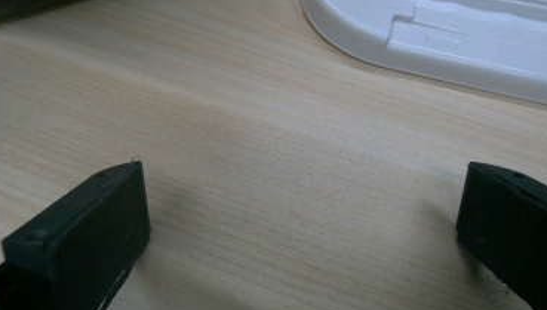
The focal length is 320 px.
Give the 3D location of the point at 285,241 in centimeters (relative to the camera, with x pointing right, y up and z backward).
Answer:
(0.4, -2.6, -9.6)

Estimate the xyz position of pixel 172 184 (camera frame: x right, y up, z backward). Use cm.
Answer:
(-3.3, -1.0, -10.4)

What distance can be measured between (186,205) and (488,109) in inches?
4.46

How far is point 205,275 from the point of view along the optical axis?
9.2cm

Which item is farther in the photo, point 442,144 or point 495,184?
point 442,144

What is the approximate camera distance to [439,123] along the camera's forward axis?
0.115 metres

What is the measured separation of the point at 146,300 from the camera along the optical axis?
0.089 m

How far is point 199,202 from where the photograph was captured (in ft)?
0.333

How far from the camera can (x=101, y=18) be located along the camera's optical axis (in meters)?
0.139

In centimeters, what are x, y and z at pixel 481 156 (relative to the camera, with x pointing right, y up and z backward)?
(7.1, -0.1, -11.0)

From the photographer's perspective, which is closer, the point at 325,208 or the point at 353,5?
the point at 325,208

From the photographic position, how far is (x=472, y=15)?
129mm

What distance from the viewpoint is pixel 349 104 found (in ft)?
0.390

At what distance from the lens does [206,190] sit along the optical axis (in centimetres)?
10.3

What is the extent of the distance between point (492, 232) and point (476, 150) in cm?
4.5

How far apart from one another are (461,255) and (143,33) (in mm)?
143

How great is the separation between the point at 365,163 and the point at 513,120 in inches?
2.33

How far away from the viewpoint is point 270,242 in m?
0.096

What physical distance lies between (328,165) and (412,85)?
4.9 cm

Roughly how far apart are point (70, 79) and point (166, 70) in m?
0.037

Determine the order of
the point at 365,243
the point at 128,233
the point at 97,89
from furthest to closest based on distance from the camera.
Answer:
the point at 97,89 → the point at 365,243 → the point at 128,233

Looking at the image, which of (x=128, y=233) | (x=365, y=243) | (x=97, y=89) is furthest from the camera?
(x=97, y=89)

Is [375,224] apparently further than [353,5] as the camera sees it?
No
